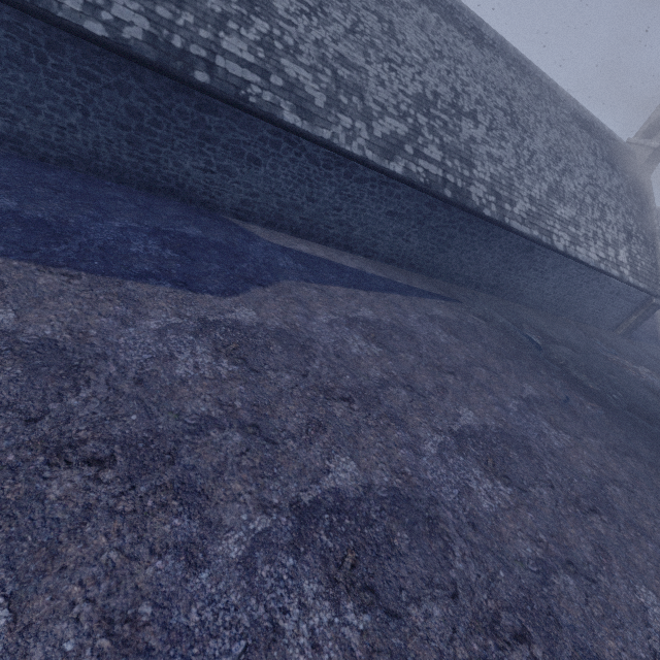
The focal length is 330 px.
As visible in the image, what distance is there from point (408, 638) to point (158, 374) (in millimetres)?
3933

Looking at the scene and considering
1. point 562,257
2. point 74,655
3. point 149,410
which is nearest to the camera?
point 74,655

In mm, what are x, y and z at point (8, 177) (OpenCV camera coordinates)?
(-6422, -3041, 6598)

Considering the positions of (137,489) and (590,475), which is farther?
(590,475)

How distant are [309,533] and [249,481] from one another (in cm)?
85

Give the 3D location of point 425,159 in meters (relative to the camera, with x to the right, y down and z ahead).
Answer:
(3.15, -5.64, 10.91)

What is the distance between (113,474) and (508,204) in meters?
14.7

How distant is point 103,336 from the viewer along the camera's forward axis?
174 inches

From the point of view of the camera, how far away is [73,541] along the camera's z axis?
2664mm

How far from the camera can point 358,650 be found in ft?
9.34

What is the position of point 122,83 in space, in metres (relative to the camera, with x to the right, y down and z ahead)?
(-4.60, -5.47, 7.30)

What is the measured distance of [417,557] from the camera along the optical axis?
373cm

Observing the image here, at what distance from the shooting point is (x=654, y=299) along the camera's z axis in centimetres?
1903

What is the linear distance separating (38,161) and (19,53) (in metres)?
2.02

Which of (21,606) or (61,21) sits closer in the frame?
(21,606)

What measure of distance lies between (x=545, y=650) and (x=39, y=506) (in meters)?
5.11

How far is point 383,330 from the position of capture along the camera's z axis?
7.89m

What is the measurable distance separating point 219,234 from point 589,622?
955 centimetres

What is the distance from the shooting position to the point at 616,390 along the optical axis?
11430 millimetres

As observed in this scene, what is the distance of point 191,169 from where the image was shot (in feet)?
28.6

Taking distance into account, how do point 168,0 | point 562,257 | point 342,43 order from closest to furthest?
point 168,0 < point 342,43 < point 562,257

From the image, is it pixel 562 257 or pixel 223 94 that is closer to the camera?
pixel 223 94

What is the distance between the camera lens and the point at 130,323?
4.80 m
